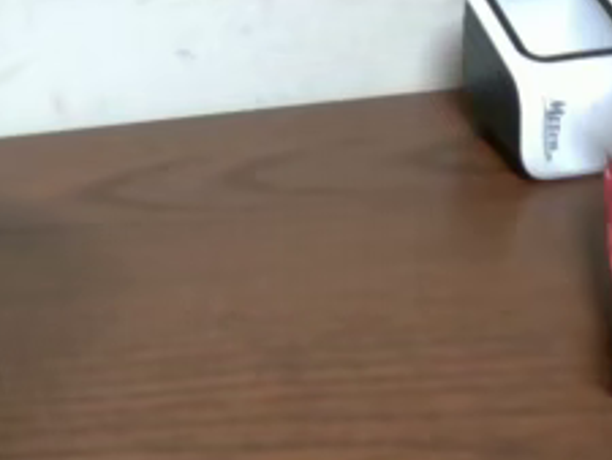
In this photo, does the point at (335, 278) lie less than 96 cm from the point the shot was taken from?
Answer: Yes.
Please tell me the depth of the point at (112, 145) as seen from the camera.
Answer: 58.4 cm.
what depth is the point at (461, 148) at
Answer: 56.0 cm.
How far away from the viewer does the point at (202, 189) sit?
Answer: 52.6 cm.
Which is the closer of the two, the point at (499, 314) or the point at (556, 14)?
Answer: The point at (499, 314).
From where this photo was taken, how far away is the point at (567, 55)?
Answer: 50.1 cm.
